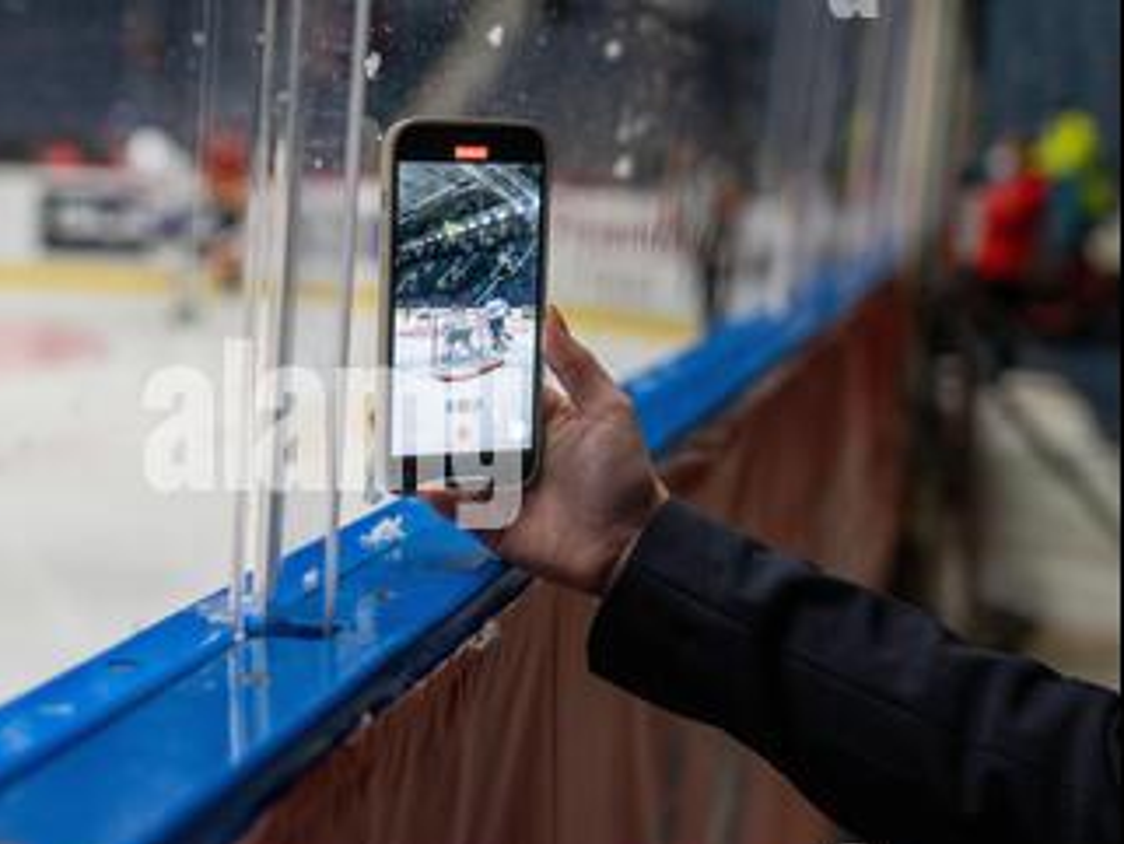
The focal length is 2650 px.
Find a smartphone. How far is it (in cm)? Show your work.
Position in the image: (463, 302)
Endpoints: (460, 488), (467, 120)
Size in pixels = √((467 − 460)² + (488 − 120)²) = 368 px
Physical size ≈ 14.8 cm
Distance from the camera = focal length × physical size ÷ size in pixels = 2650 × 14.8 ÷ 368 = 106.6 cm
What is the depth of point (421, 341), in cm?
105.6
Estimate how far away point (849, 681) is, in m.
1.005
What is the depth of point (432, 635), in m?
1.075
